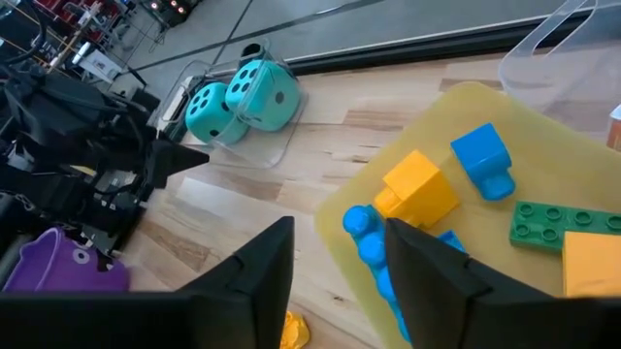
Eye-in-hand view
Need the farther of point <117, 123> and point <139, 72> from the camera.
point <139, 72>
Determine whether point <59, 266> is located at a distance greater than 0.21 metres from the camera. Write 1 for yes and 0 for no.
1
What's the z-distance of point <142, 198> from the camera? In meters, please. No need to be exact. Leave out the unit.
0.67
